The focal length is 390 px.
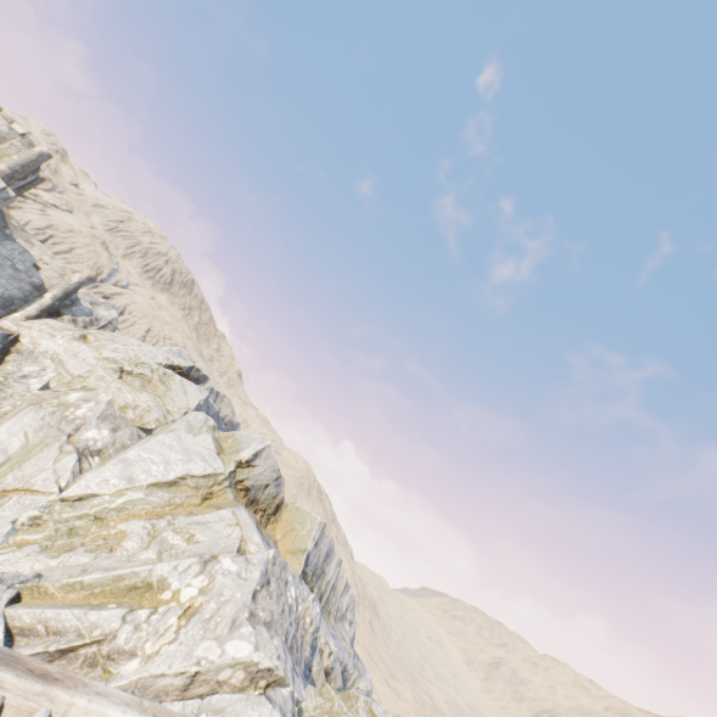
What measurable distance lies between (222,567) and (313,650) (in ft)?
29.2

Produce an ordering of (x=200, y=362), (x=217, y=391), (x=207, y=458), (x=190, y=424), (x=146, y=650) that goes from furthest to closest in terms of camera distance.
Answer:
(x=200, y=362) > (x=217, y=391) > (x=190, y=424) > (x=207, y=458) > (x=146, y=650)

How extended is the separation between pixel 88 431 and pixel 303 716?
17479 millimetres

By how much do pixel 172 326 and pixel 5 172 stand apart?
1894 inches

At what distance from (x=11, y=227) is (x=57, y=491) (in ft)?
66.4

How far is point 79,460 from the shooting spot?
20.1 metres

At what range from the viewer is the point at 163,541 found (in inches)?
722

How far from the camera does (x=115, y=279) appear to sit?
221 ft

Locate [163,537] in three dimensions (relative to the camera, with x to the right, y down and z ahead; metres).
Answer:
(-9.12, 8.37, 18.47)

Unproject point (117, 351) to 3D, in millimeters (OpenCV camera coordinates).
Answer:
(-17627, -522, 28833)

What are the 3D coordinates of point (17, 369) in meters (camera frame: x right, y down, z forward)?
(-21.65, 0.70, 25.21)

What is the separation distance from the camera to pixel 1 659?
1.57 metres

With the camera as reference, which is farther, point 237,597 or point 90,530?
point 90,530

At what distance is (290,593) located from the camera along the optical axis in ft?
56.2

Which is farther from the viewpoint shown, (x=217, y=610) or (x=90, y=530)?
(x=90, y=530)

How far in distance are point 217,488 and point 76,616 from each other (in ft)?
34.4

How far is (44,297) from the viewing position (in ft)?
92.3

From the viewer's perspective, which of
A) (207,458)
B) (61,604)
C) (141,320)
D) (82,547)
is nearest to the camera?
(61,604)

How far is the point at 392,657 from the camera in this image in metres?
60.6

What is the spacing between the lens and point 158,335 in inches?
2518

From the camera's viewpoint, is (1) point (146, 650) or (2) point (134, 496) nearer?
(1) point (146, 650)

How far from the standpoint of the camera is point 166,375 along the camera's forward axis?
3126cm

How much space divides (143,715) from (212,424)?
26.8 meters
